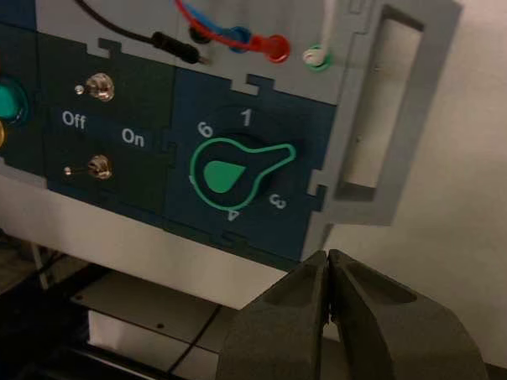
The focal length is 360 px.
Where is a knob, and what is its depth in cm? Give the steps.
Location: (227, 176)
Endpoints: (238, 209), (244, 145)
Apparent size = sqrt((244 - 238)^2 + (209 - 145)^2) = 64 px
Real size: about 3.7 cm
Depth = focal length * real size / apparent size = 360 * 3.7 / 64 = 20.8 cm
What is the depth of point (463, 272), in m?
0.294
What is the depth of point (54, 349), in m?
0.416
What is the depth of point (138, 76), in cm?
21.5
